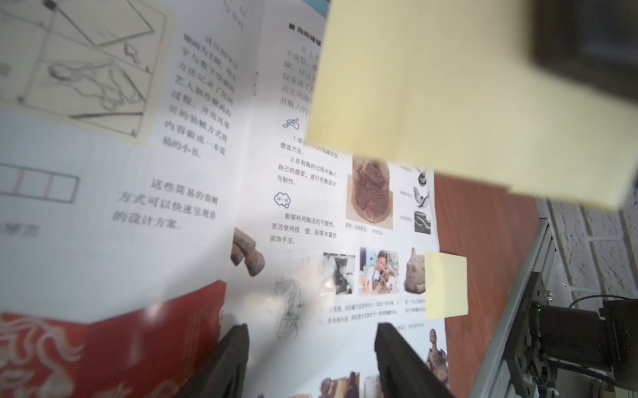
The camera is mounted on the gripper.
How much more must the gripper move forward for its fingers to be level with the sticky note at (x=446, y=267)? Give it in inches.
approximately 3.7 inches
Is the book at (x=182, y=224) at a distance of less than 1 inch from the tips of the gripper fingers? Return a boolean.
false
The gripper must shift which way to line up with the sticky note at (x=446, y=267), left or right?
right
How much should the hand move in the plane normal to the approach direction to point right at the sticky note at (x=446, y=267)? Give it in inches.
right 4.7 inches, then down 2.2 inches
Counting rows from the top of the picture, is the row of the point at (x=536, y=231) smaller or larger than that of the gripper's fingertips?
smaller
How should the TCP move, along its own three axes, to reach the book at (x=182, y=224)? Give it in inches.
left 2.0 inches, then up 1.6 inches, then forward 0.5 inches
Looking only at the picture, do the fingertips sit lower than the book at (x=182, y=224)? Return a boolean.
true
